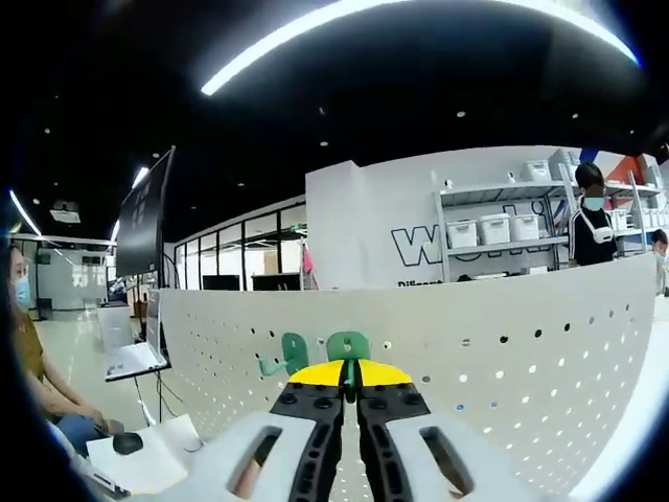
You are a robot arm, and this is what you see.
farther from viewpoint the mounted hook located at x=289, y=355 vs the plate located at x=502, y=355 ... The mounted hook
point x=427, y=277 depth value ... 2455 mm
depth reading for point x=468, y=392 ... 112 mm
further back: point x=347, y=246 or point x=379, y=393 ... Point x=347, y=246
